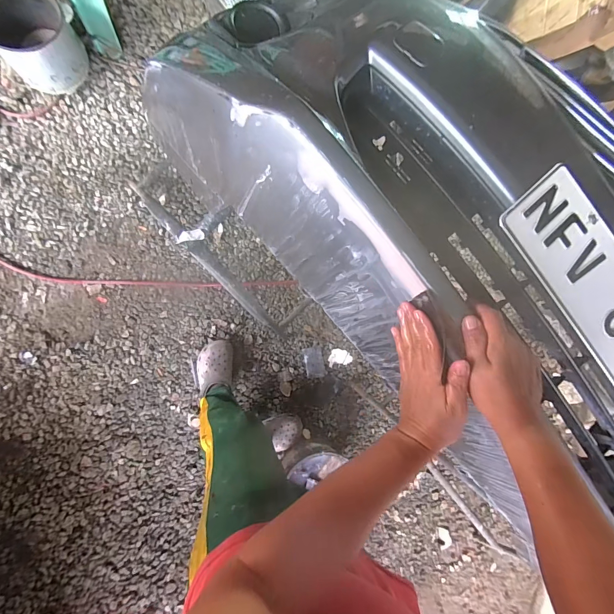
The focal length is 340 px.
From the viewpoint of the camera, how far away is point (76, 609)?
1.060m

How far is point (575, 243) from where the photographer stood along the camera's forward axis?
1.524 ft

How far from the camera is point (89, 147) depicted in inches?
46.96

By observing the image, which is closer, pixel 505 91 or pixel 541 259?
pixel 541 259

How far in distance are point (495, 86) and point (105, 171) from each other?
1.228 meters

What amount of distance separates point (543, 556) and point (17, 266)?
149.0cm

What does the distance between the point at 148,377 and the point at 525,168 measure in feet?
3.893

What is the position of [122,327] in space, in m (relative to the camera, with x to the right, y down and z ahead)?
(-0.644, 0.071, 1.155)

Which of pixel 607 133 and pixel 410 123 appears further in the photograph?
pixel 607 133

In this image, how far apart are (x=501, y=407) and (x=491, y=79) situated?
1.676ft

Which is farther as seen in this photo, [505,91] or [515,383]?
[505,91]

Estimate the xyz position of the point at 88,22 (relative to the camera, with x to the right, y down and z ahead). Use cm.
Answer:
(-74.4, -96.8, 112.8)

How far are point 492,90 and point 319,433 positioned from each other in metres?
1.126

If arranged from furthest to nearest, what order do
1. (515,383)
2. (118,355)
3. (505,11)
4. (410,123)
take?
(505,11) → (118,355) → (410,123) → (515,383)

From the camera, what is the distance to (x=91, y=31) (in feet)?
3.774

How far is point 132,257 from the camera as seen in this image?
1.189m

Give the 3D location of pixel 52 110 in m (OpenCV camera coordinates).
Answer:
(-0.908, -0.700, 1.174)

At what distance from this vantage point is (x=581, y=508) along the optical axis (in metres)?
0.327

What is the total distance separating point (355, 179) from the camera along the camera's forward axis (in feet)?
1.310

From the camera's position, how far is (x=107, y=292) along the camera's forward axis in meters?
1.155

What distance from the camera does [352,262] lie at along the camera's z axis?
18.20 inches

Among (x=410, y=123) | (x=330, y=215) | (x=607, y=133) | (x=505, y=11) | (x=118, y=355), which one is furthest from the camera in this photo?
(x=505, y=11)

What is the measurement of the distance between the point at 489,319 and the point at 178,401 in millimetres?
1073
